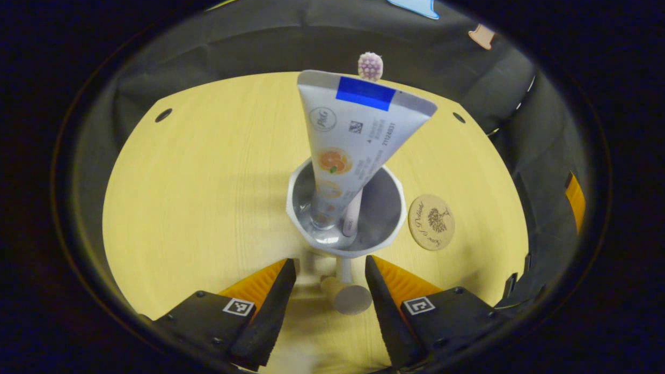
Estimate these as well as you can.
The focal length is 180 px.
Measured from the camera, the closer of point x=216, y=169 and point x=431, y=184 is point x=216, y=169.
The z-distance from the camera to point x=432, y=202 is 22.6 centimeters.
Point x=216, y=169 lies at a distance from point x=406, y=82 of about 58.4 centimeters.
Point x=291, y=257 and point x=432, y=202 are 21.1 centimeters apart.
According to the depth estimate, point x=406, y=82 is 42.6 centimeters from the camera.
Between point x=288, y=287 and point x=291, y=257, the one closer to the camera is point x=288, y=287.
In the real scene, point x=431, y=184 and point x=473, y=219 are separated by 12.4 centimeters, point to point.
